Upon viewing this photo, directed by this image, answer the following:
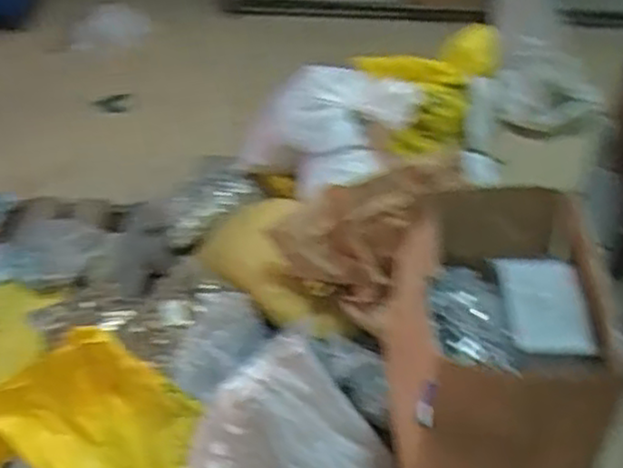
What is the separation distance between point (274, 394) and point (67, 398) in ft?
1.105

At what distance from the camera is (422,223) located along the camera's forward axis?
1.333m

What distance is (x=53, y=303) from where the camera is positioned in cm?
185.0

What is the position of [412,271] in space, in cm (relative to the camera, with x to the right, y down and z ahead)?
(20.0, 7.5, 143.3)

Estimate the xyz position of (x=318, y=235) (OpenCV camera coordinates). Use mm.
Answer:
(16, 4, 1479)

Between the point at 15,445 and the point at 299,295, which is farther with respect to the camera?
the point at 299,295

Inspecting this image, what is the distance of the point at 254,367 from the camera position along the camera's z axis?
1.118m

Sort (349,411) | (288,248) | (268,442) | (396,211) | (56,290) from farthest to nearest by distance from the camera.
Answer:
(56,290) → (288,248) → (396,211) → (349,411) → (268,442)

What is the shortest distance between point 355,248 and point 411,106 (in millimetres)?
405

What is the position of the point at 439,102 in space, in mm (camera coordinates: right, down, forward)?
(345, -349, 1980)

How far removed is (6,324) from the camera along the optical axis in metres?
1.761

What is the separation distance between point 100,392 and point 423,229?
2.070 ft

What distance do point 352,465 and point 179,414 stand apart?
32.6 centimetres

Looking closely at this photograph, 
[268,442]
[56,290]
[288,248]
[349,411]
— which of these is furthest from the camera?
[56,290]

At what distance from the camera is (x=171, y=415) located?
1.296 metres

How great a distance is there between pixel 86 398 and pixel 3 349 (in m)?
0.652

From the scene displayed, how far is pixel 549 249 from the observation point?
125.5 cm

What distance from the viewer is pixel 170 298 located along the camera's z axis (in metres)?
1.665

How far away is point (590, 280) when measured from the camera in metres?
1.107

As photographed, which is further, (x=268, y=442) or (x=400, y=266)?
(x=400, y=266)

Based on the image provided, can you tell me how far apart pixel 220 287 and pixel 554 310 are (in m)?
0.780

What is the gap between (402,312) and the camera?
4.782 feet

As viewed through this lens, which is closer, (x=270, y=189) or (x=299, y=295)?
(x=299, y=295)
